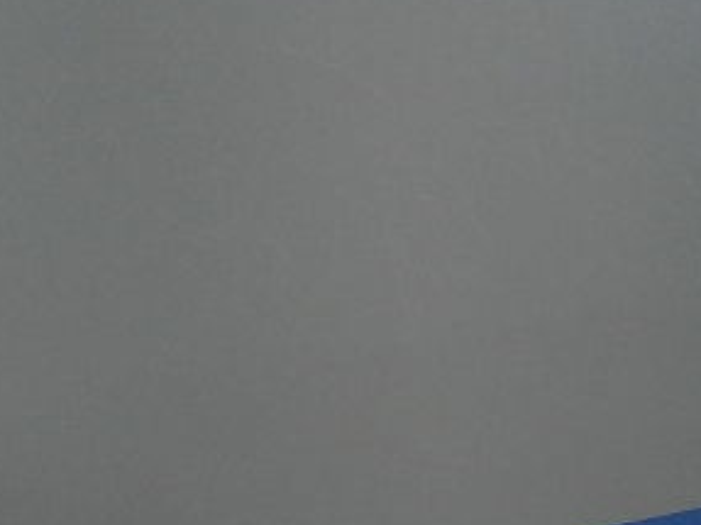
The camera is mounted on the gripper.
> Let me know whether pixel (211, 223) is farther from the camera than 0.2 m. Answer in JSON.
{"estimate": true}
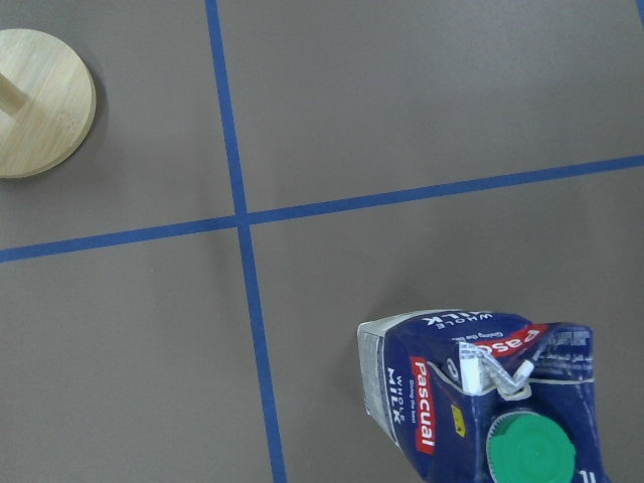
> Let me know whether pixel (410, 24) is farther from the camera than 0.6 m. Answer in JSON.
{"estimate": false}
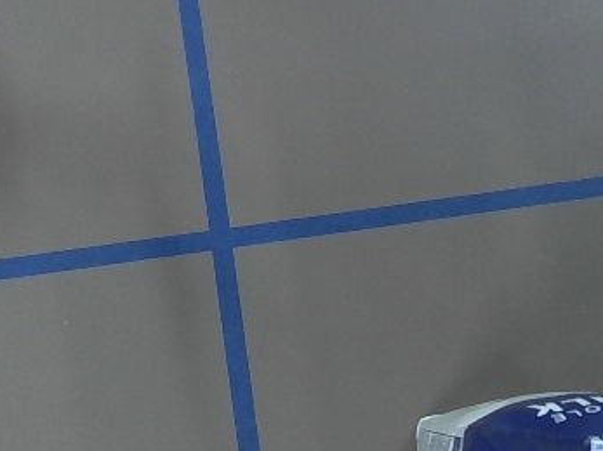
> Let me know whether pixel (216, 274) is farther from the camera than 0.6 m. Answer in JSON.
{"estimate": false}
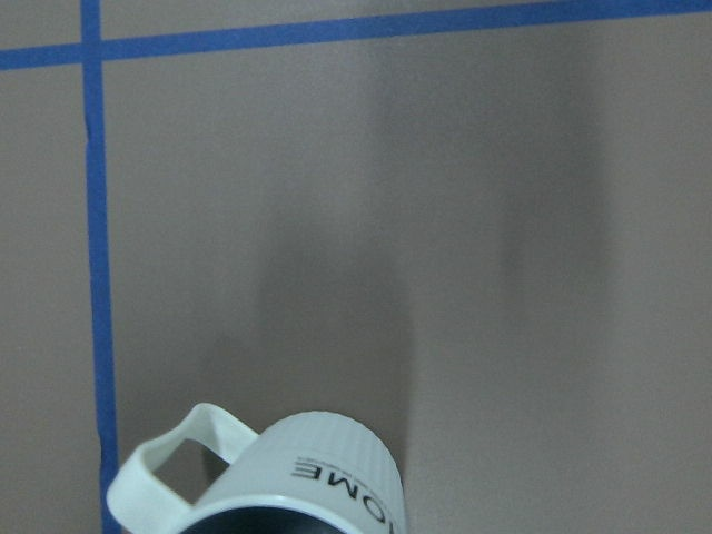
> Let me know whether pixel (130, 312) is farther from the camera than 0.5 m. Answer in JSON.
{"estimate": false}
